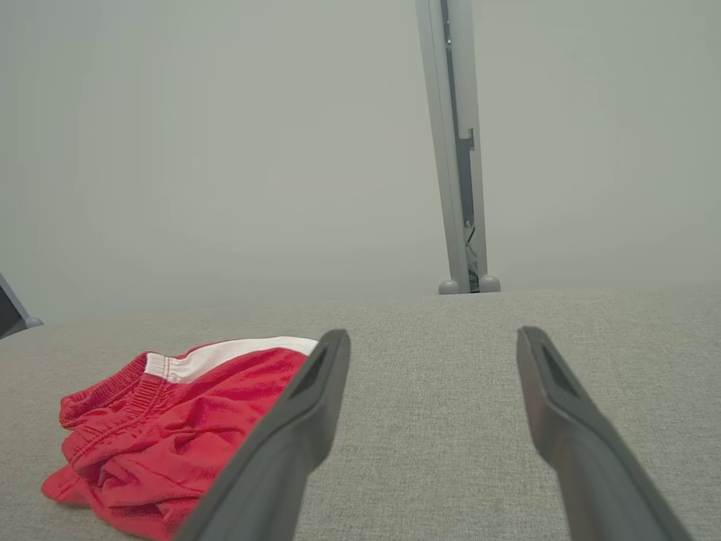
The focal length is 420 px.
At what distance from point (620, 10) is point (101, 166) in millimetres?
883

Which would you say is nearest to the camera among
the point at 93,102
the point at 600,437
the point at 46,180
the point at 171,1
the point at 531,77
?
the point at 600,437

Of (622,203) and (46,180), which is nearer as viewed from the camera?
(622,203)

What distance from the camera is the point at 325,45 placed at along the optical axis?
657 millimetres

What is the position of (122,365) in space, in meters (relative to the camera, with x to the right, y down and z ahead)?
(-0.244, 0.099, 0.462)

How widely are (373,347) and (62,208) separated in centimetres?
79.6

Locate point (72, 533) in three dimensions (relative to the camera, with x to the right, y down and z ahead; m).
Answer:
(-0.184, 0.169, 0.277)

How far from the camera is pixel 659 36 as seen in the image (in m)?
0.526

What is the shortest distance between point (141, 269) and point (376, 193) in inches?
20.62

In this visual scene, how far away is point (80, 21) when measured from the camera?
28.83 inches

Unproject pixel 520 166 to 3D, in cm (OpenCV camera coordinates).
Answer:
(25.7, -17.0, 65.5)

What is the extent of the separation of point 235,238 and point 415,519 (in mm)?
701

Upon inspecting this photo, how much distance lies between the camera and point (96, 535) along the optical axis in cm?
27.1

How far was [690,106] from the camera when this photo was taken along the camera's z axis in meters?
0.546

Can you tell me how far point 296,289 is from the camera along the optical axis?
0.859 m

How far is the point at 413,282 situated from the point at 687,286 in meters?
0.471

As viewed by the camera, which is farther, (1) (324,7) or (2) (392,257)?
(2) (392,257)

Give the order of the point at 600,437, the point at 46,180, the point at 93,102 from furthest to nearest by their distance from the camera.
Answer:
the point at 46,180
the point at 93,102
the point at 600,437

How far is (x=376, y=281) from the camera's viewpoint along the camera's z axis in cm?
81.2

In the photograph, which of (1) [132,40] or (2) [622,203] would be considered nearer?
(2) [622,203]

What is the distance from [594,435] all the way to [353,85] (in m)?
0.683

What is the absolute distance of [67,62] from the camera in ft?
2.515

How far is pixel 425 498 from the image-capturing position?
9.16 inches
